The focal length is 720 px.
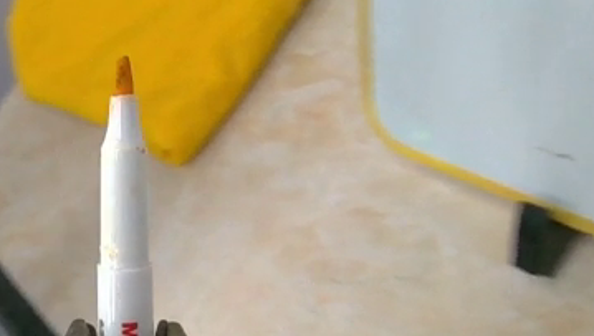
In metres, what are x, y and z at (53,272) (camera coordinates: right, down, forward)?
(-0.181, 0.077, 0.509)

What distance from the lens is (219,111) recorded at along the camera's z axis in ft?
1.581

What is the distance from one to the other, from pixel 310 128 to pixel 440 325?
155 millimetres

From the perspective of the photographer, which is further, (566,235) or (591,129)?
(566,235)

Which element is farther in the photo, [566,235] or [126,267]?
[566,235]

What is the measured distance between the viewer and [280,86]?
0.484 m

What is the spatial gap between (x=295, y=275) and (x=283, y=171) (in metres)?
0.072

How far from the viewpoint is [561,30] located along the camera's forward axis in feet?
0.953

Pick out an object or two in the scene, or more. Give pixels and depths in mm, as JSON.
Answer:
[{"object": "uncapped orange-tipped marker", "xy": [123, 217], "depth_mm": 118}]

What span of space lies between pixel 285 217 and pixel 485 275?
0.402 ft

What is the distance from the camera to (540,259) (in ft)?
1.049

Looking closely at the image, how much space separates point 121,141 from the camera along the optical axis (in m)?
0.118

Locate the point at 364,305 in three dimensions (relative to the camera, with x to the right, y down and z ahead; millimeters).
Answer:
(33, 70, 371)

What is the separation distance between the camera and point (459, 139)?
34.9 centimetres

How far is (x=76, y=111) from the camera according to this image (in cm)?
56.7

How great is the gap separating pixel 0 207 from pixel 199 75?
0.782 ft

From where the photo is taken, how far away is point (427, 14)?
335 mm

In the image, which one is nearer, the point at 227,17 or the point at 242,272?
the point at 242,272
